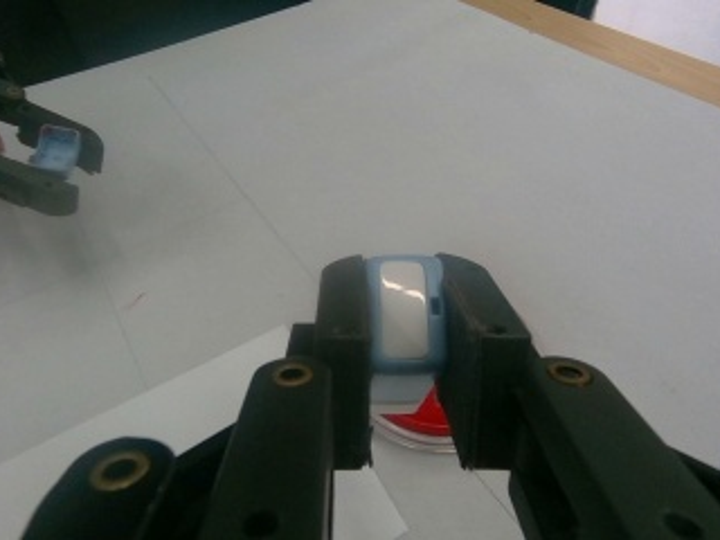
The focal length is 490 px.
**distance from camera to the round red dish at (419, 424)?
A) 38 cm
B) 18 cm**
B

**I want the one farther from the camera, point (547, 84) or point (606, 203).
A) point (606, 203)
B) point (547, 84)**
B

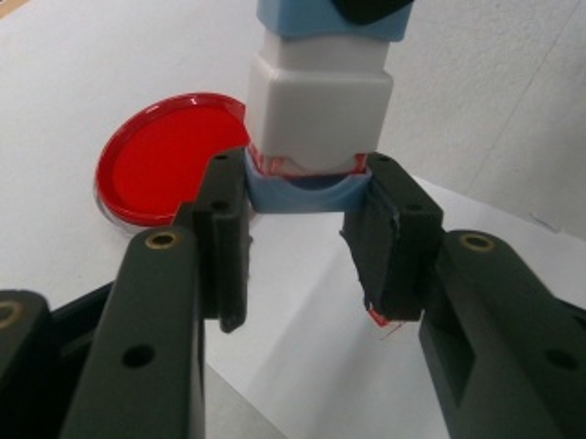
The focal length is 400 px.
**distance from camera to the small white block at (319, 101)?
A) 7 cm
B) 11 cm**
A

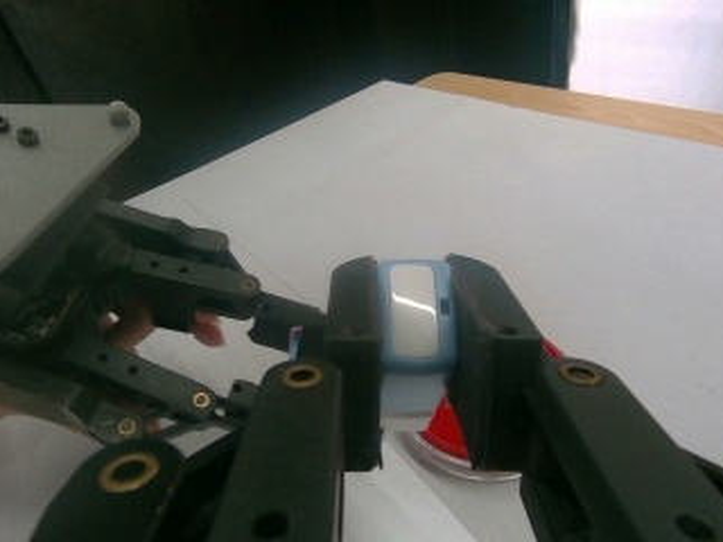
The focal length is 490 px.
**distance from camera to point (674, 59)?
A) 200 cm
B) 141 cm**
B

